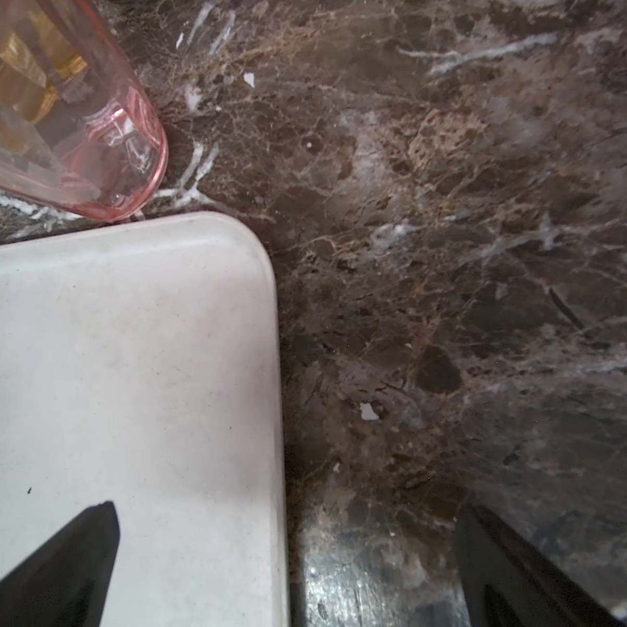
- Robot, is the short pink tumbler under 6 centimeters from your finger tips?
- No
